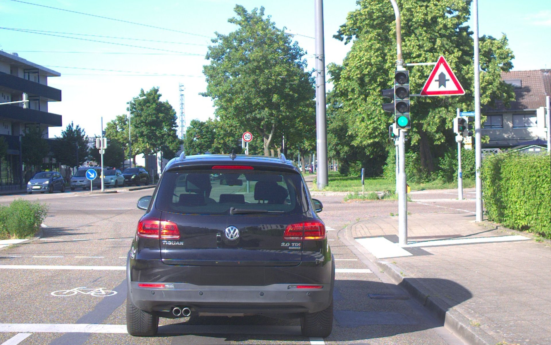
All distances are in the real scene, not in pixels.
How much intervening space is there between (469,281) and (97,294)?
182 inches

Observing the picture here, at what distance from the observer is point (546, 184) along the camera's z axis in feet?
58.5

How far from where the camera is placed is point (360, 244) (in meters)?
19.5

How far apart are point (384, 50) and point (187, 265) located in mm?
41850

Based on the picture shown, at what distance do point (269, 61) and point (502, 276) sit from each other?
53463mm

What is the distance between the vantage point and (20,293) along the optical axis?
38.7 feet

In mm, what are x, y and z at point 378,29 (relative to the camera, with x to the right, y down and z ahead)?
(5286, -6958, 49313)

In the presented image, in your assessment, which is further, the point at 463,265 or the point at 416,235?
the point at 416,235

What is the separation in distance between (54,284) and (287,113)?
183ft

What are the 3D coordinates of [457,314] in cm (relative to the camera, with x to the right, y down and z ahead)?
(184, 143, 980)

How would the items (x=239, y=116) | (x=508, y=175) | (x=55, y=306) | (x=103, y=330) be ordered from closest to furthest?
(x=103, y=330)
(x=55, y=306)
(x=508, y=175)
(x=239, y=116)

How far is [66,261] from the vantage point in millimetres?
15830

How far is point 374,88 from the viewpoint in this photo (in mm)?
49476

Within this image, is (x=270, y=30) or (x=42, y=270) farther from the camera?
(x=270, y=30)

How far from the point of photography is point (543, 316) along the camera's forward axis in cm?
939

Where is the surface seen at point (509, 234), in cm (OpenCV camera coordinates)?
(477, 131, 1987)

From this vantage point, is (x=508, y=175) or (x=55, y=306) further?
(x=508, y=175)

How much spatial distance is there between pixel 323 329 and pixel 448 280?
14.3 ft

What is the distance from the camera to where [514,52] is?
160 ft

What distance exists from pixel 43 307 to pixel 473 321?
15.1 feet

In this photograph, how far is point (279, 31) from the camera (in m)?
65.0

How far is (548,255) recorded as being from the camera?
1545 centimetres

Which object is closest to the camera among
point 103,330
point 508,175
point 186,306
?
point 186,306
